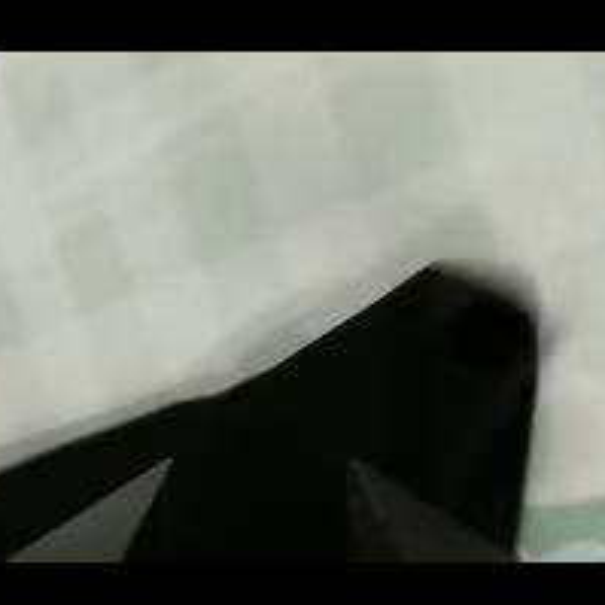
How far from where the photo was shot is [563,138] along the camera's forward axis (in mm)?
237

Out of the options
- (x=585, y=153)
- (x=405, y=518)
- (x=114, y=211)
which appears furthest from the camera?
(x=114, y=211)

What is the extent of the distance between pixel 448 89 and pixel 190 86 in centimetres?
11.1

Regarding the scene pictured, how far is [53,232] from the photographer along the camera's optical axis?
1.144ft

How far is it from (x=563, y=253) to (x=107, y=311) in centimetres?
20.9

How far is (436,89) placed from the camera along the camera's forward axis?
0.253 m

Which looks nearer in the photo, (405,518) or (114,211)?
(405,518)

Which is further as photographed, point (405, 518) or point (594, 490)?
point (594, 490)

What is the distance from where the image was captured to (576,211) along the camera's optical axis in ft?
0.781

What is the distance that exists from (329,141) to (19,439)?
0.810 feet

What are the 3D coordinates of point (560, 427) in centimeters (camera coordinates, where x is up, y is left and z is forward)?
(-4.4, -9.0, 24.9)

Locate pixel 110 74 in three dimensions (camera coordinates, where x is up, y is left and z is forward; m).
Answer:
(0.102, 0.086, 0.314)

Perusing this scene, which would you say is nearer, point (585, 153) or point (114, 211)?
point (585, 153)

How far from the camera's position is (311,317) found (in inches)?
11.37

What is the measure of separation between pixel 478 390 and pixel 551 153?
0.273 feet

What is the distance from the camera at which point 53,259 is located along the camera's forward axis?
13.84 inches

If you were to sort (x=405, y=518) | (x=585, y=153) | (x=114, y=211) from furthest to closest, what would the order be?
1. (x=114, y=211)
2. (x=585, y=153)
3. (x=405, y=518)

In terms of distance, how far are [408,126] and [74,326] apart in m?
0.196

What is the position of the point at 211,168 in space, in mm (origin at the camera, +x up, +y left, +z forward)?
(57, 39, 300)

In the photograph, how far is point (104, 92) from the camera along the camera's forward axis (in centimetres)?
31.8

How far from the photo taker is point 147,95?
0.310 metres

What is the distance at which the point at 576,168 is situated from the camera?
23.7 cm

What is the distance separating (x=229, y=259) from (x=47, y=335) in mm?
125
